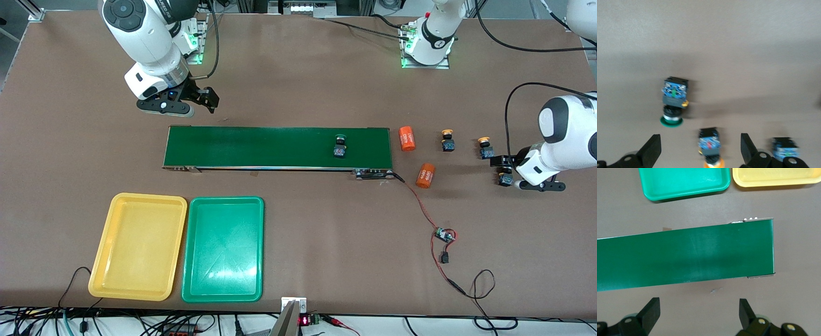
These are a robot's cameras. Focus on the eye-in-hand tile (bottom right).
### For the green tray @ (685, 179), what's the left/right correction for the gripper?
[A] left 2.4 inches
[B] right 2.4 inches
A

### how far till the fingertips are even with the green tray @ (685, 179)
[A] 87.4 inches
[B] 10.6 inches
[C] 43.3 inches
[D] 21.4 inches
B

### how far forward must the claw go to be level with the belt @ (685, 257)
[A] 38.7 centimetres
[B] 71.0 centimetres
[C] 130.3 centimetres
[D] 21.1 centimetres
D

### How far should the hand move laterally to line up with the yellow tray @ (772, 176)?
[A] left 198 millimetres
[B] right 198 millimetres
B

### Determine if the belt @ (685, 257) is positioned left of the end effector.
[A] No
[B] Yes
B

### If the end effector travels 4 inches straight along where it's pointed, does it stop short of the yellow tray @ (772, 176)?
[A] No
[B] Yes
B

